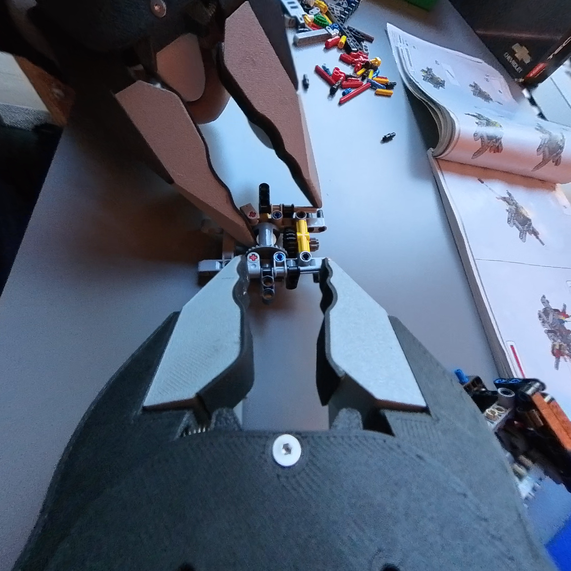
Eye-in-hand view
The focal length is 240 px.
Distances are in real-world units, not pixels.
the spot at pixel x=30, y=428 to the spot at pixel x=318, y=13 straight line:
49 centimeters
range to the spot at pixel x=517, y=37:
39 centimeters
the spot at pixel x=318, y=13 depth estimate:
31 centimeters
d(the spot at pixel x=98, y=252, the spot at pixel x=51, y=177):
6 centimeters
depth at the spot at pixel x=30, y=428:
11 centimeters
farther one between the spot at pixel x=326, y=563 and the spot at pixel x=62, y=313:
The spot at pixel x=62, y=313
